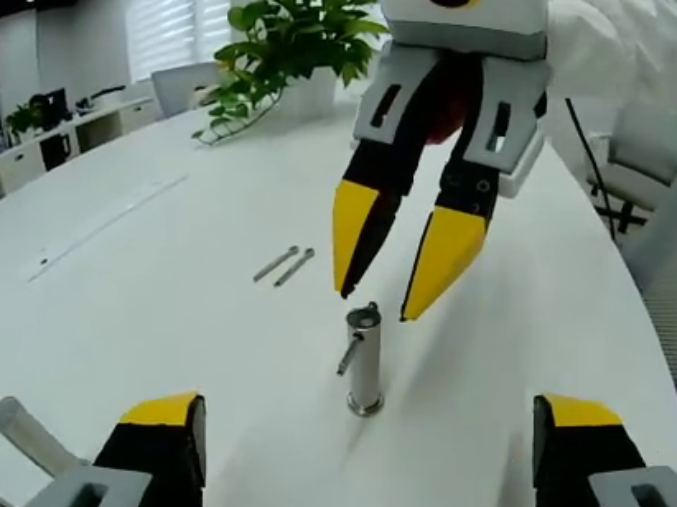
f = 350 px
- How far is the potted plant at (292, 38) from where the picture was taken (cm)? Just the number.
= 63.7
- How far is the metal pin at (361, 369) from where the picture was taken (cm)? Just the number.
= 14.6
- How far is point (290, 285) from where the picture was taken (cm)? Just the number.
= 25.7
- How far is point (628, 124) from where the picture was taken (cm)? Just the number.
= 139.1
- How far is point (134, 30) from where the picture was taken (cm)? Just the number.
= 281.3
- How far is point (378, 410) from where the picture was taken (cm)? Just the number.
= 16.5
